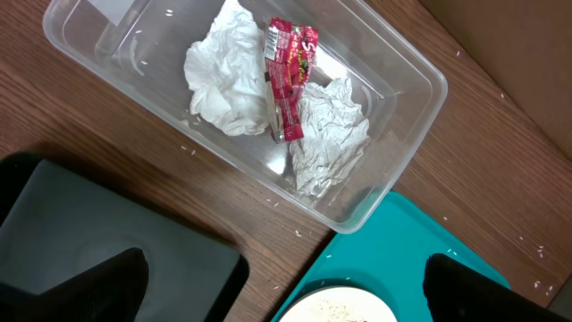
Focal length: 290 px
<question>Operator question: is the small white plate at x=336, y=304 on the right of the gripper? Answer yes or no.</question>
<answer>yes</answer>
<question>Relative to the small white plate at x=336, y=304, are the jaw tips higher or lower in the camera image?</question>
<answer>higher</answer>
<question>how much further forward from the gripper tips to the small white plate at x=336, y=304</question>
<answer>around 19.5 cm</answer>
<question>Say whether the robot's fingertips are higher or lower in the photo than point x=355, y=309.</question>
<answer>higher</answer>
